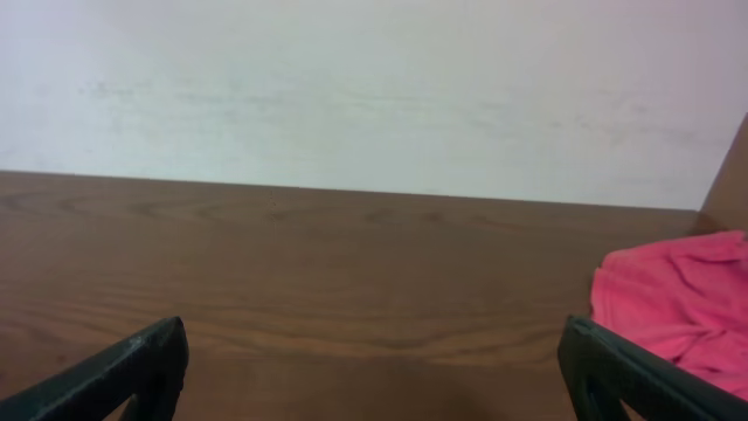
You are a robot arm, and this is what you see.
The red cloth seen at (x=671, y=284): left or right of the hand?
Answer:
Right
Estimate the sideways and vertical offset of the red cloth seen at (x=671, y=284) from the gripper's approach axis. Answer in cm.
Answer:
Right by 31.3 cm; down by 16.4 cm
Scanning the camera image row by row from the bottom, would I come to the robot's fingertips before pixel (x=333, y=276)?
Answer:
Yes
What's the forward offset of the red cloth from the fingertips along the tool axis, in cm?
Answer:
25.5 cm
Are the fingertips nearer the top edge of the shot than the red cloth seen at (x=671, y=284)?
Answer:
No
